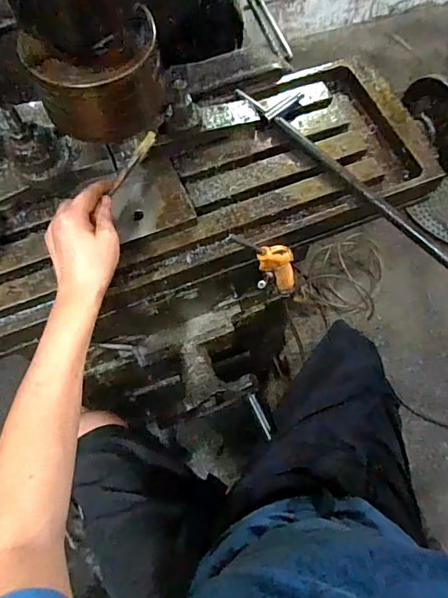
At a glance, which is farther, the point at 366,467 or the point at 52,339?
the point at 366,467

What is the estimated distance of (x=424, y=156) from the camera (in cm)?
59.2

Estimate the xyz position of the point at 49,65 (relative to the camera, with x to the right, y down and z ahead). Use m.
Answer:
(-0.156, -0.208, 0.393)

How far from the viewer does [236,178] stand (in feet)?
1.89

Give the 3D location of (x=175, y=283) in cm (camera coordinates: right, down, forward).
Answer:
(-5.8, -2.0, 54.3)

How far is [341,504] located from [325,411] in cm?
11.3

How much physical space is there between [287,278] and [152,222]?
21.7 cm

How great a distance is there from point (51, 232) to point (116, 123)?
13.0 cm

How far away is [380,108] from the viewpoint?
0.63 m

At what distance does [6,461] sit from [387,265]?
141.0 cm

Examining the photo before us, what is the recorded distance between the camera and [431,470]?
1312 mm

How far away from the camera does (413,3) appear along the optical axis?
1.97 meters

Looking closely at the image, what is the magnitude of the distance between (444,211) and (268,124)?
1248 millimetres

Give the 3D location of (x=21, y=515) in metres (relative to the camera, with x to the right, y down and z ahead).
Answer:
(-0.145, 0.153, 0.328)

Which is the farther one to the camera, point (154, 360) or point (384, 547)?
point (154, 360)

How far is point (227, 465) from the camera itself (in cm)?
128.1

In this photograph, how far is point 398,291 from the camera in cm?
154.6

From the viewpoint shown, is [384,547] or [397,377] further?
[397,377]

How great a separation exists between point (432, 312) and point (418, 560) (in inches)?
52.41

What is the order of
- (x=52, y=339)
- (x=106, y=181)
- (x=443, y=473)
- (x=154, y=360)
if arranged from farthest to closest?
(x=443, y=473), (x=154, y=360), (x=106, y=181), (x=52, y=339)

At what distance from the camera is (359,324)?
128.2cm

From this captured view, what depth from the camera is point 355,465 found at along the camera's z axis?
58.3cm

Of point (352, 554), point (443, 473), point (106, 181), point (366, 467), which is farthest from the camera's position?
point (443, 473)
